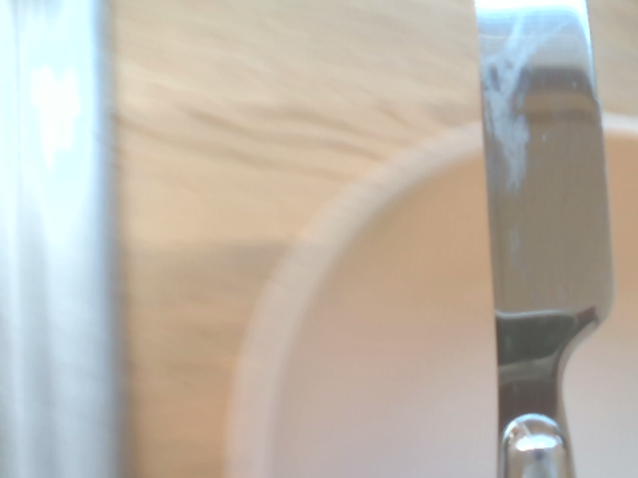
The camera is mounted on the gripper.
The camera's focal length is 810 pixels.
Seen from the camera, the bowl seen at (x=393, y=434) lies at a depth of twenty-seven centimetres.
The 3D distance between the bowl seen at (x=393, y=434) and point (x=24, y=331) comes to fourteen centimetres.
In camera coordinates, point (x=407, y=378) has a depth of twenty-seven centimetres.
Comparing how far point (x=403, y=203) and point (x=316, y=220) are from the camera, the farther is point (x=316, y=220).
Measured from the camera, the closer of point (x=351, y=369) and point (x=24, y=331) is point (x=351, y=369).
The distance between the lens and point (x=103, y=208) is thirty centimetres.
